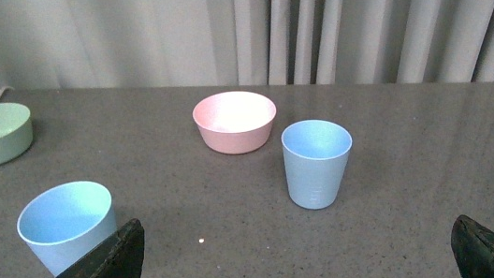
Tell me the width of the cup @ (x=316, y=146) in the real world. Report lengths in centimeters.
About 6.5 cm.

How much is the distance from the cup @ (x=316, y=146) to the pink bowl @ (x=233, y=120) in centimeters?
About 18.9 cm.

Depth estimate for the pink bowl, please. Report lengths in centimeters.
About 59.4 cm.

